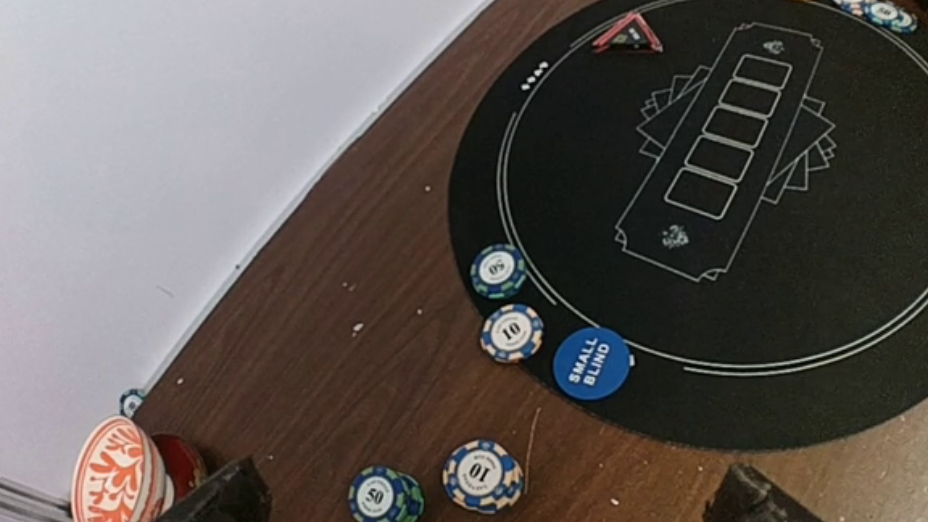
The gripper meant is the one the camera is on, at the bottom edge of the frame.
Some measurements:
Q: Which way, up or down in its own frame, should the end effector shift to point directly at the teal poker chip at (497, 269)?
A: down
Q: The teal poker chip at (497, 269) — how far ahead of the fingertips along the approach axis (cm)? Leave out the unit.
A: 27.6
